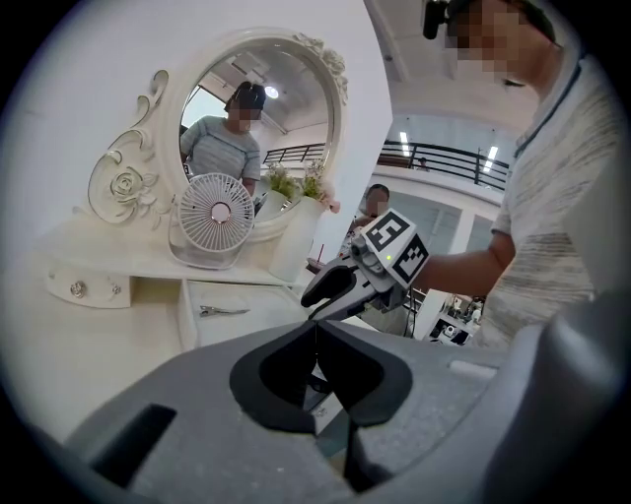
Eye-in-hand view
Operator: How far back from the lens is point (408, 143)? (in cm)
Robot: 251.8 cm
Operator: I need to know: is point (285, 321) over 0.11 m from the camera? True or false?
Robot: True
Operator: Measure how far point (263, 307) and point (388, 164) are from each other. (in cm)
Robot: 357.6 cm
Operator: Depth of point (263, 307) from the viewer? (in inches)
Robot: 10.6 in
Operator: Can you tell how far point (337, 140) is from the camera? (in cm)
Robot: 48.3 cm
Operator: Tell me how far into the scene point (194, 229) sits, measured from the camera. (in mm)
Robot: 217 mm
